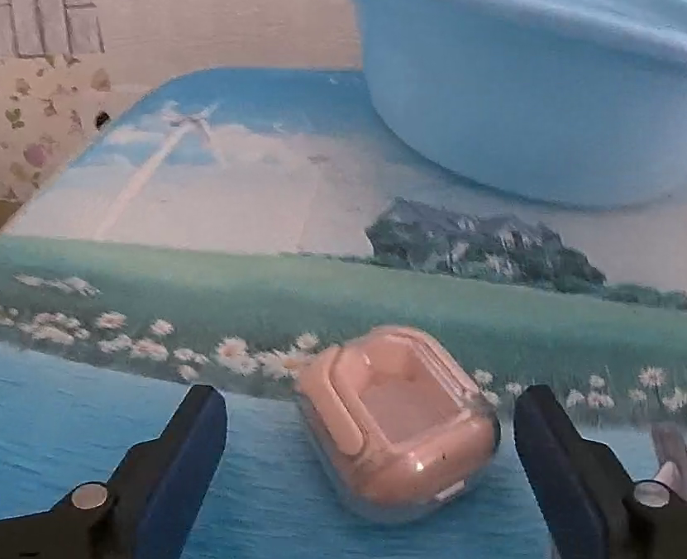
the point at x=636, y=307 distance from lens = 0.170 m
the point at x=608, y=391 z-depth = 0.142 m
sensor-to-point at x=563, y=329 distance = 0.163 m
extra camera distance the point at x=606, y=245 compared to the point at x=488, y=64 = 0.033 m
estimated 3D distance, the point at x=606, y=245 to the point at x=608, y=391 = 0.081 m
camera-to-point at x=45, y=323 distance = 0.165 m
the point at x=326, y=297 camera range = 0.176 m
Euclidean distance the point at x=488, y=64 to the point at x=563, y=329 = 0.098 m
